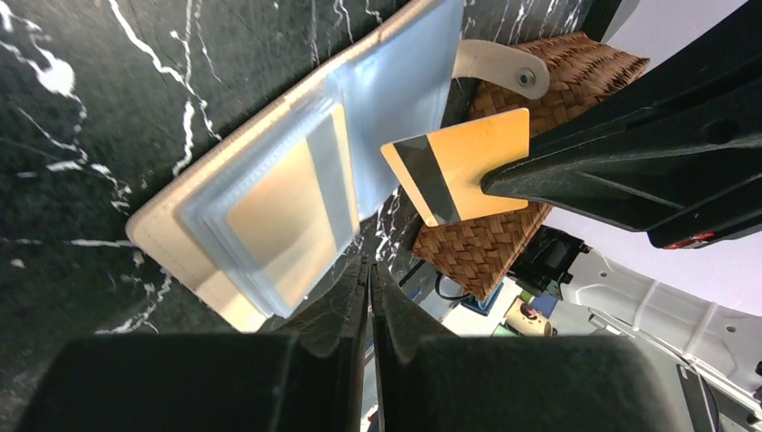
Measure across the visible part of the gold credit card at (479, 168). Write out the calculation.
Actual size ~ 5.2 cm
Edges: (404, 188), (526, 157)
Size in the image = sqrt((526 - 404)**2 + (188 - 157)**2) = 126 px
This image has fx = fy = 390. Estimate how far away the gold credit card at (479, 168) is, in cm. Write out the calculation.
Distance from the camera = focal length * actual size / size in the image = 390 * 5.2 / 126 = 16.1 cm
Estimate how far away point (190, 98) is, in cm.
9.7
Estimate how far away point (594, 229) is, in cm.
76.8
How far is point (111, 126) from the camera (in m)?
0.085
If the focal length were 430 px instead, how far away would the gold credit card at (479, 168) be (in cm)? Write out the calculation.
Distance from the camera = focal length * actual size / size in the image = 430 * 5.2 / 126 = 17.7 cm
